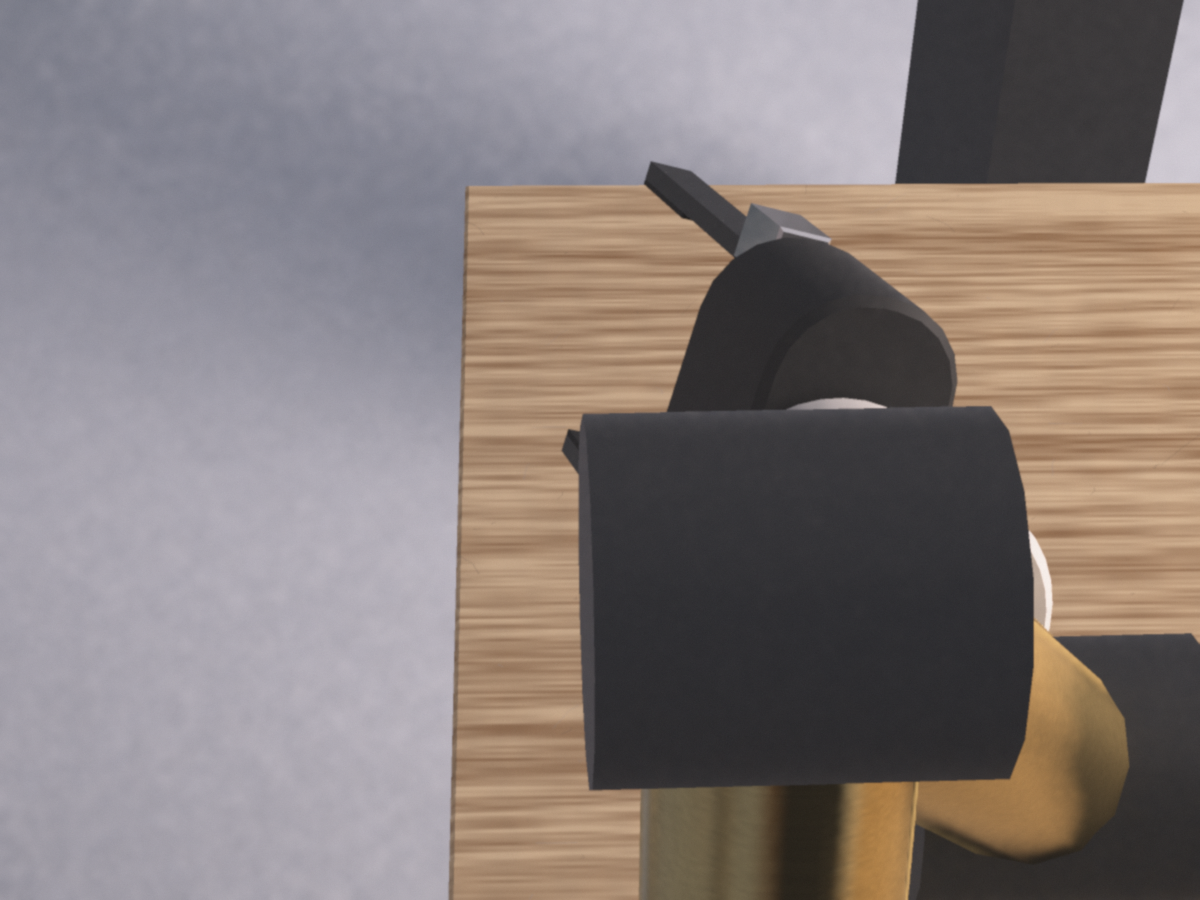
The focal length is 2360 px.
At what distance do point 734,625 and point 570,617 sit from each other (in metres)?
0.654

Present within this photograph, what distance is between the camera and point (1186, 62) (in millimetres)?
2582

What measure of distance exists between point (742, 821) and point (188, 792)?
150.9cm

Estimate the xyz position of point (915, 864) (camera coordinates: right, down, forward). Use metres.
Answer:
(0.065, 0.086, 0.487)

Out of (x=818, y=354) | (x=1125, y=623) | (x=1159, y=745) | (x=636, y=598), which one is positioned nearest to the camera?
(x=636, y=598)

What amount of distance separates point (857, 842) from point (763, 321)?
275 mm

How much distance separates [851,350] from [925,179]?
4.805ft

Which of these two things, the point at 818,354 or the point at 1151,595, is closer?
the point at 818,354

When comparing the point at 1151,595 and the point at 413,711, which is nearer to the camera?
the point at 1151,595

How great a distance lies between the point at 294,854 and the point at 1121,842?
1356 millimetres

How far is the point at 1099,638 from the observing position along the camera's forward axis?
501mm

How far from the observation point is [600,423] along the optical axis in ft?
1.165

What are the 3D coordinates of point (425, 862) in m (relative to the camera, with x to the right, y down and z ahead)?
(-0.131, 0.309, 1.770)

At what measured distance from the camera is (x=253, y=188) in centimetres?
238.7

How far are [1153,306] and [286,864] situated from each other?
886 millimetres

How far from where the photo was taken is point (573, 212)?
119.2 centimetres

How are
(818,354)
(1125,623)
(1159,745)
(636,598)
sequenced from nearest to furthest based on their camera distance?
(636,598) < (1159,745) < (818,354) < (1125,623)

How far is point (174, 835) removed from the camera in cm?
178.5

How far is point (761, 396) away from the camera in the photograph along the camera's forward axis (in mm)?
613

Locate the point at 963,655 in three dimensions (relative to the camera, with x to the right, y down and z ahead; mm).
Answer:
(52, 29, 337)

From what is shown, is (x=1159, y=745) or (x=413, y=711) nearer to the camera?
(x=1159, y=745)

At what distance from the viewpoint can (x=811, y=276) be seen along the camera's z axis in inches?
24.73

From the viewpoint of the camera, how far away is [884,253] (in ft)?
3.844
